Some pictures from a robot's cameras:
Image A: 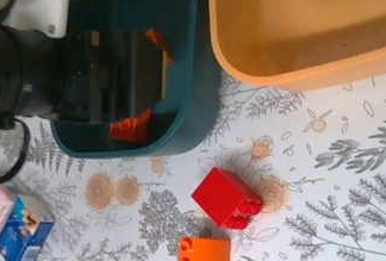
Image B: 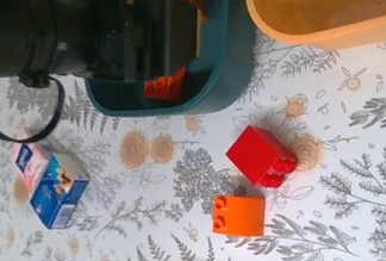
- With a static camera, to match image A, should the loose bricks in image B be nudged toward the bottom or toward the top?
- toward the bottom
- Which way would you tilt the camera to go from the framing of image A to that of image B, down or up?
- down
